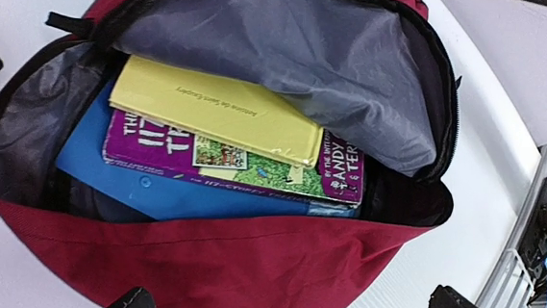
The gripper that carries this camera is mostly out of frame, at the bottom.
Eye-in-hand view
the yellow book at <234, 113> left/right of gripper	left
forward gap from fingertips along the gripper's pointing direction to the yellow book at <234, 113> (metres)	0.15
